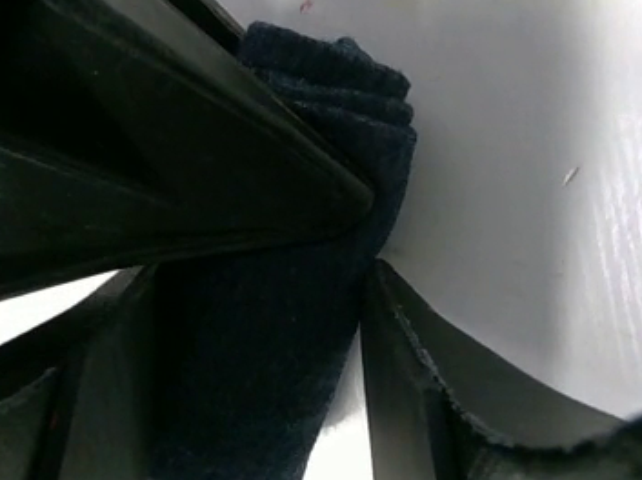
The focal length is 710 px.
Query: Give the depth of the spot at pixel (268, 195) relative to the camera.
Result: 0.116 meters
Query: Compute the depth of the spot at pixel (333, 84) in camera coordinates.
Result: 0.121 meters
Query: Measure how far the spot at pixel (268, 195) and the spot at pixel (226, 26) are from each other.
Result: 0.031 meters
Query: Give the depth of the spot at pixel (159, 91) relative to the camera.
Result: 0.093 meters
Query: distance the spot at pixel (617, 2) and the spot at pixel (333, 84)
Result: 0.053 meters
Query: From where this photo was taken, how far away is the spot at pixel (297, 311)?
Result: 0.131 meters
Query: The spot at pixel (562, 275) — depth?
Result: 0.141 meters
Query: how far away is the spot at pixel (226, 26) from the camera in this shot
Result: 0.120 meters
